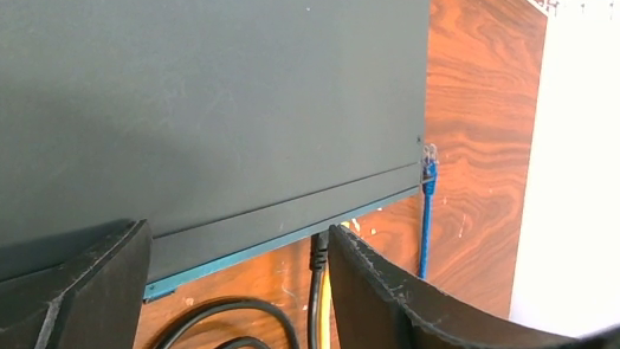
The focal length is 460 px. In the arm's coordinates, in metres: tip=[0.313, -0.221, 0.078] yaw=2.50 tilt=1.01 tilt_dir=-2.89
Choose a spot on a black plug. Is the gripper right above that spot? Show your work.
Black plug: at (318, 249)
Spot straight below the gripper: (189, 218)
Offset right in the image ≈ 0.098 m
Offset up in the image ≈ -0.038 m
Image right, in the arm's axes = (cos(yaw), sin(yaw)) = (cos(2.50), sin(2.50)) = (-0.801, 0.598)
Image up, in the arm's axes = (-sin(yaw), cos(yaw)) = (-0.598, -0.801)
Move = offset right × image right + offset up × image up = 0.098 × (-0.801, 0.598) + (-0.038) × (-0.598, -0.801) = (-0.056, 0.089) m
Target = tip + move = (0.313, -0.221) + (-0.056, 0.089) = (0.257, -0.132) m
Length of the move = √((-0.056)² + 0.089²) = 0.105 m
Lined up (within 0.02 m)? 0.105 ≥ 0.02, so no
